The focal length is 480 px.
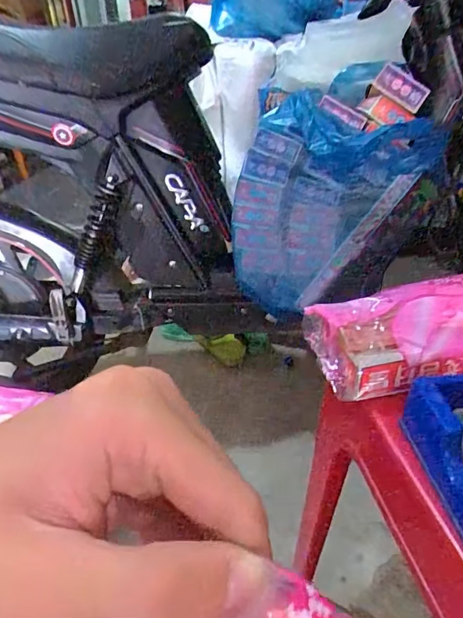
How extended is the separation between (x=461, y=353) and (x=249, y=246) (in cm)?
55.8

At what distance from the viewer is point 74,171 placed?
0.889 metres

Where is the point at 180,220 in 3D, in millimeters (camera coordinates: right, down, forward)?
(-97, -167, 906)

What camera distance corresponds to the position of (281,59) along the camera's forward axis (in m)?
1.589

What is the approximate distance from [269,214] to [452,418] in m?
0.626

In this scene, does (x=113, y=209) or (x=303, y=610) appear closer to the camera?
(x=303, y=610)

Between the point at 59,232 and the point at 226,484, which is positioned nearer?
the point at 226,484

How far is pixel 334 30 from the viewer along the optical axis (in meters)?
1.294

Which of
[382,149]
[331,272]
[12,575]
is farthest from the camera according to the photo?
[331,272]

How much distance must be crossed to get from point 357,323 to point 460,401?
101mm

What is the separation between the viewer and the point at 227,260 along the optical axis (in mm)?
918

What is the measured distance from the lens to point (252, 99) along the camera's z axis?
1.732m

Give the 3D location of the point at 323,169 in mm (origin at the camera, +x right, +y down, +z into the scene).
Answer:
(156, -237, 818)

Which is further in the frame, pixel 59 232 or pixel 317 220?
pixel 59 232

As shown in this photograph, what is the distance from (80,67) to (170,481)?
77.1cm

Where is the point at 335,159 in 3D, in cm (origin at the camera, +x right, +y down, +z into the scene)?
(17.4, -24.8, 80.0)

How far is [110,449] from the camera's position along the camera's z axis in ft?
0.410

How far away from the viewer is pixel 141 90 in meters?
0.819

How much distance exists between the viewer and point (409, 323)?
382 millimetres

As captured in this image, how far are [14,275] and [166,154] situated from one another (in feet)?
1.413

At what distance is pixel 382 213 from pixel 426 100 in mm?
202

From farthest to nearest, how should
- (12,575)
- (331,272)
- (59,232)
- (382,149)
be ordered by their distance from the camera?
(59,232)
(331,272)
(382,149)
(12,575)

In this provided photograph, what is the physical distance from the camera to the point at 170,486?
127 millimetres
